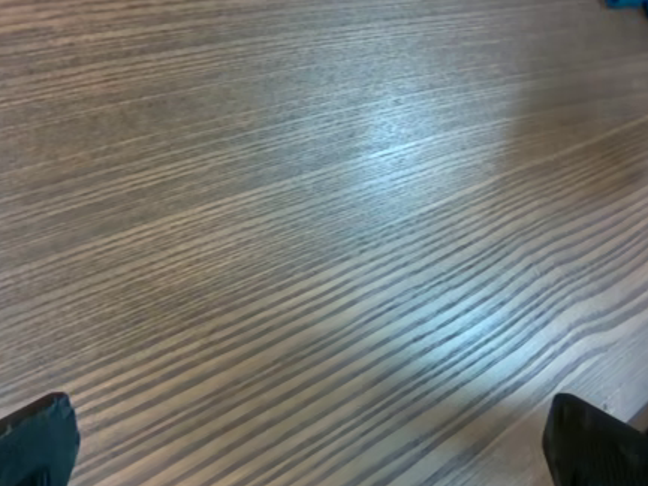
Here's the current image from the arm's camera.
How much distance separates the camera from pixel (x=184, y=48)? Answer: 202 mm
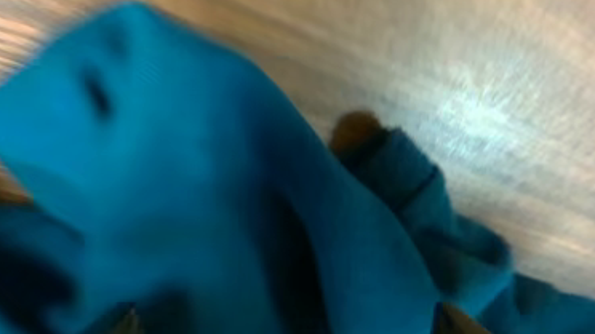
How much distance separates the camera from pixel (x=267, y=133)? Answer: 134 mm
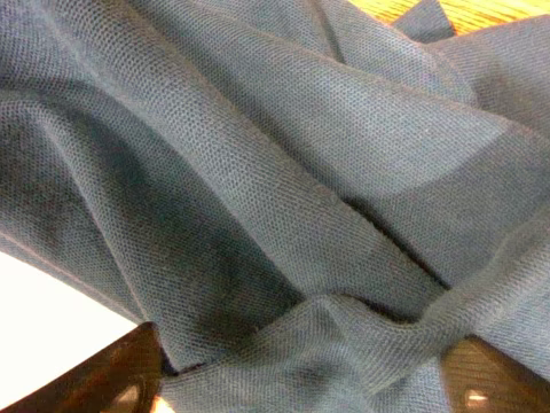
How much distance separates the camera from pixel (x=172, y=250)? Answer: 117 mm
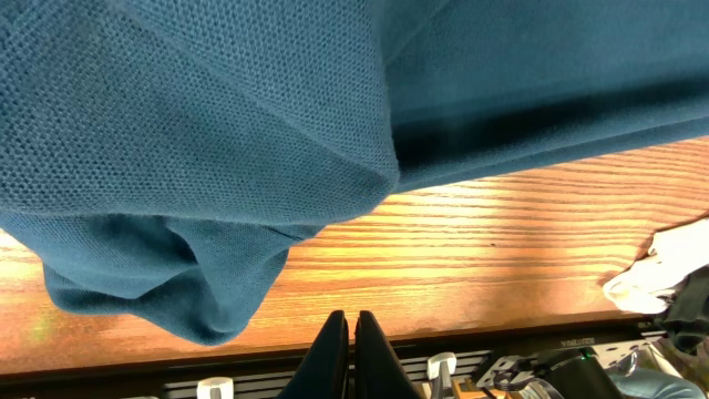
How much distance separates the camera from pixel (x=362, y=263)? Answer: 251 mm
